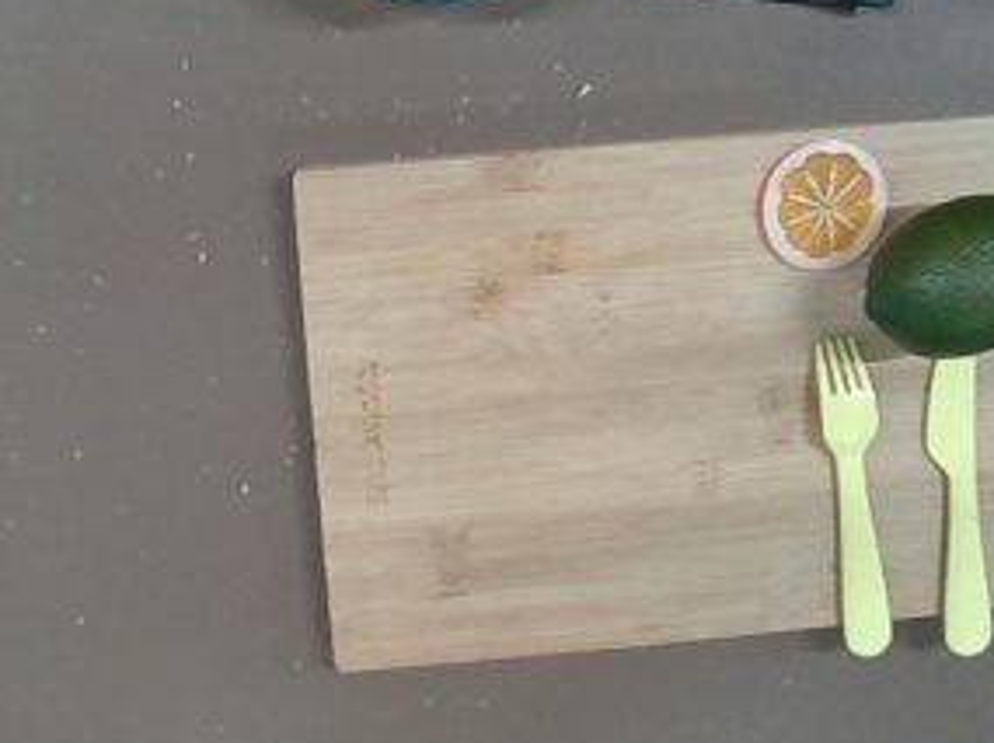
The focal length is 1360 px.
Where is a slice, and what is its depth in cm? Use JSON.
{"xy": [828, 193], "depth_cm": 59.2}
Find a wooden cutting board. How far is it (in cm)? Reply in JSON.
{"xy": [556, 340], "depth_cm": 60.7}
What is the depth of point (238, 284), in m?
0.610
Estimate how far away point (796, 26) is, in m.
0.594
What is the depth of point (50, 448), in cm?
62.5
